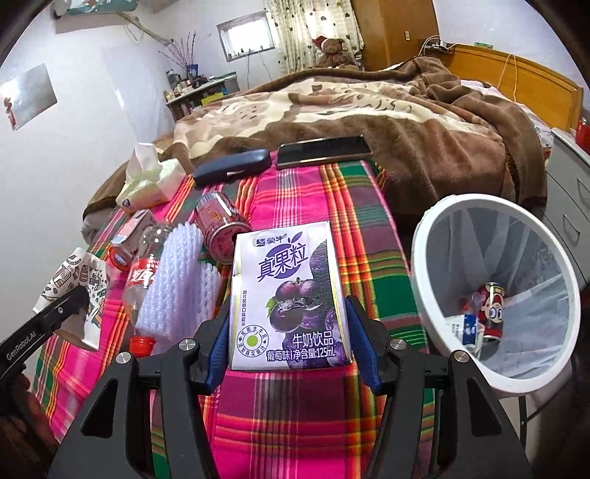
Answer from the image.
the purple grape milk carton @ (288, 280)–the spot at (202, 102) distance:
98.8 inches
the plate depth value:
not found
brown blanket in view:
yes
